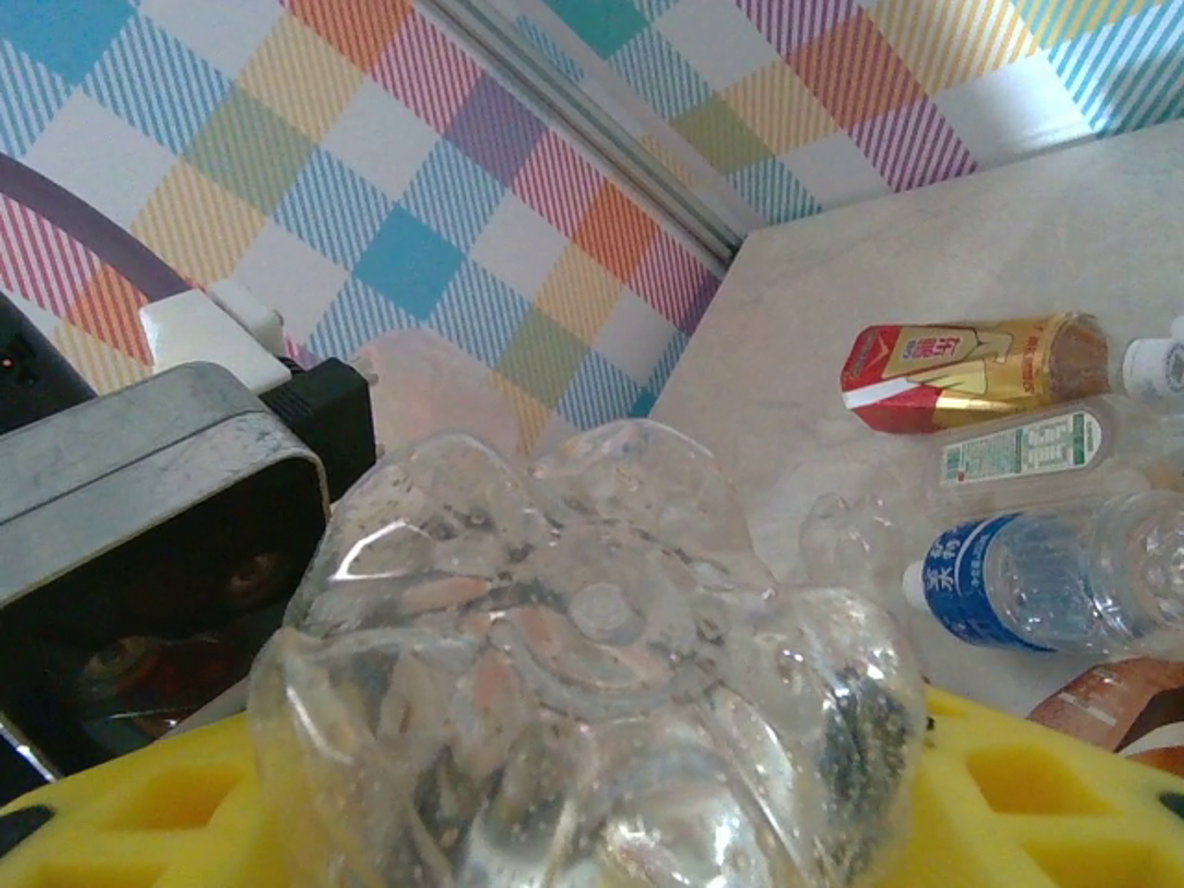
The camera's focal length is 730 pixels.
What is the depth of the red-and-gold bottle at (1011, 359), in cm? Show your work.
True size ≈ 5.2 cm
Edge pixels: (1009, 320), (1015, 411)
Size in the image = √((1015 - 1009)² + (411 - 320)²) = 91 px
Distance = focal length × true size / size in the image = 730 × 5.2 / 91 = 41.7 cm
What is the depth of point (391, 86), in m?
0.72
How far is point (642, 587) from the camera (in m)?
0.08
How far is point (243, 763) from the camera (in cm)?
7.0
